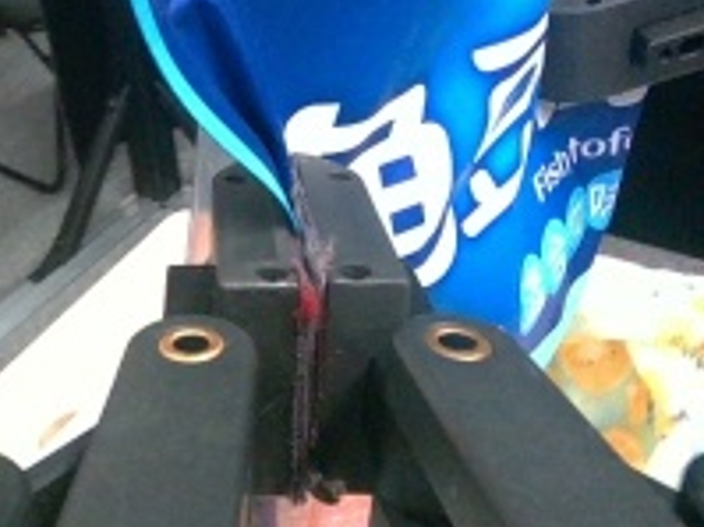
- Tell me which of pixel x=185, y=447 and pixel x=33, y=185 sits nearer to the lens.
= pixel x=185, y=447
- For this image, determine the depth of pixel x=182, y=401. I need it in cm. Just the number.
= 6.5
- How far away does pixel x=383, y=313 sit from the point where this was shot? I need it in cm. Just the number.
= 8.1
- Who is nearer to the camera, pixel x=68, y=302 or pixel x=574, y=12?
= pixel x=574, y=12
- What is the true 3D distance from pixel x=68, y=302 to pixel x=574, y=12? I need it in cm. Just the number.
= 141.5
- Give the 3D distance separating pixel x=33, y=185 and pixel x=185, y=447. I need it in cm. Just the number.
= 185.4
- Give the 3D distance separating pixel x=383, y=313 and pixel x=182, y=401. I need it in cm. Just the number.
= 2.5
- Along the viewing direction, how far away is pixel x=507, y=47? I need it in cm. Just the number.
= 13.5
